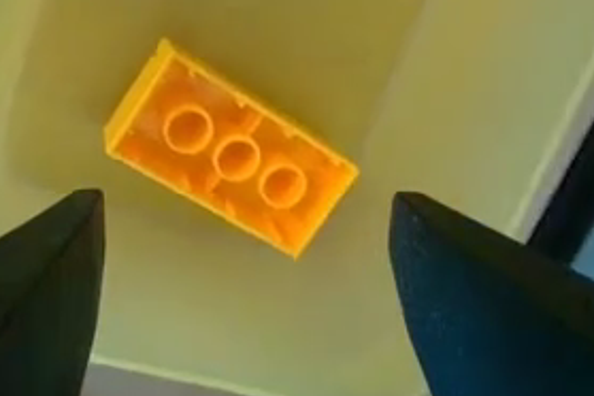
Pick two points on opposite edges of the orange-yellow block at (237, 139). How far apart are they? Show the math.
Real size ~ 3.2 cm
Edge pixels: (198, 201), (261, 103)
Size in the image = sqrt((261 - 198)**2 + (201 - 103)**2) = 117 px
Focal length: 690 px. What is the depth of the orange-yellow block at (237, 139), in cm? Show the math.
Depth = focal length * real size / size in the image = 690 * 3.2 / 117 = 18.9 cm
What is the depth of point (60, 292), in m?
0.081
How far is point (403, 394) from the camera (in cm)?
19.7
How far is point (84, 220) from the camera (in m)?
0.093
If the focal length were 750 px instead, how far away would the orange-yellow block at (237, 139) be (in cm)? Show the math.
Depth = focal length * real size / size in the image = 750 * 3.2 / 117 = 20.5 cm
